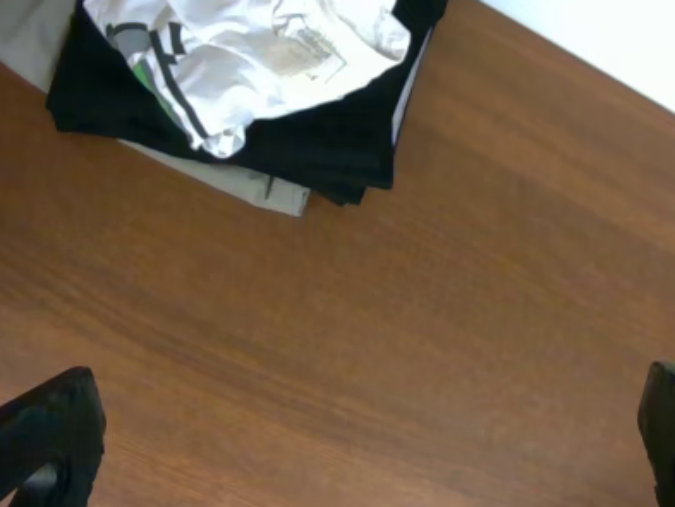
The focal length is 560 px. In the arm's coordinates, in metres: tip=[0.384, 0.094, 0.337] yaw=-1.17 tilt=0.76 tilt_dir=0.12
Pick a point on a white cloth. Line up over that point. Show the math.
White cloth: pixel (255, 31)
Spot straight below the gripper: (252, 360)
Error right in the image ≈ -0.019 m
Error up in the image ≈ 0.235 m
Image right, in the arm's axes = (cos(yaw), sin(yaw)) = (cos(-1.17), sin(-1.17)) = (0.390, -0.921)
Image up, in the arm's axes = (-sin(yaw), cos(yaw)) = (0.921, 0.390)
Move = error right * image right + error up * image up = -0.019 * (0.390, -0.921) + 0.235 * (0.921, 0.390) = (0.209, 0.109) m
Target = tip + move = (0.384, 0.094) + (0.209, 0.109) = (0.593, 0.203) m
Length of the move = sqrt(0.209^2 + 0.109^2) = 0.236 m
Lined up already (within 0.02 m)? 0.236 >= 0.02, so no
